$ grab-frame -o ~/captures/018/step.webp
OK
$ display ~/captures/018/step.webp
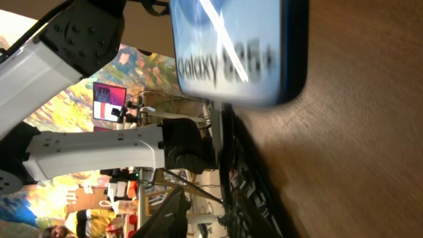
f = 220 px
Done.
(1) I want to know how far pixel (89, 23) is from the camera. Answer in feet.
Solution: Pixel (89, 23) has a depth from the camera of 0.7ft.
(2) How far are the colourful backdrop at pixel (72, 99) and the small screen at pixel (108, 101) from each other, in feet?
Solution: The distance separating the colourful backdrop at pixel (72, 99) and the small screen at pixel (108, 101) is roughly 1.3ft.
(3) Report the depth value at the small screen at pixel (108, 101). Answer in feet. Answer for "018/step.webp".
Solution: The depth of the small screen at pixel (108, 101) is 7.7ft.
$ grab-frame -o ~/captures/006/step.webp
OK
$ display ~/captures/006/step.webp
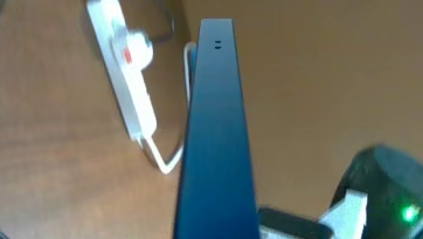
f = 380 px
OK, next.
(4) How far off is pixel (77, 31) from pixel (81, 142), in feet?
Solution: A string stretched from pixel (81, 142) to pixel (77, 31) would measure 0.5ft.
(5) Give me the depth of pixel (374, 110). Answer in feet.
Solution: In this image, the depth of pixel (374, 110) is roughly 2.9ft.
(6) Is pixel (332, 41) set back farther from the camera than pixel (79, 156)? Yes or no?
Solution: Yes
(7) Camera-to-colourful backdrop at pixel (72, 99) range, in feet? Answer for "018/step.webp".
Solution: The camera sees the colourful backdrop at pixel (72, 99) at a depth of 7.8ft.
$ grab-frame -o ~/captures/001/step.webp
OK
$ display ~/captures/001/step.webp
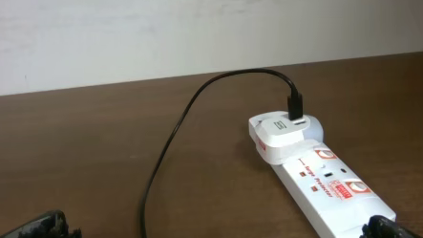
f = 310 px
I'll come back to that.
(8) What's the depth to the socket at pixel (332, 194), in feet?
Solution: The range from the camera to the socket at pixel (332, 194) is 0.9ft.
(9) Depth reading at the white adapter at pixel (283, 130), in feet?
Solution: Looking through the camera, the white adapter at pixel (283, 130) is about 1.1ft away.
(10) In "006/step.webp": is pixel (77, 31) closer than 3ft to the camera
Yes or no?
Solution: Yes
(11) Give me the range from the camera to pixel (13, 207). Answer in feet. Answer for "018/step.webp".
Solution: From where the picture was taken, pixel (13, 207) is about 10.1ft away.
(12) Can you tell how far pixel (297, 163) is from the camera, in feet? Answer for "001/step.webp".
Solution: The z-distance from the camera to pixel (297, 163) is 1.1ft.
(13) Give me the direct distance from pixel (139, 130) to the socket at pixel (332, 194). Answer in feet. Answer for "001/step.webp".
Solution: The segment joining pixel (139, 130) and the socket at pixel (332, 194) has a length of 1.0ft.
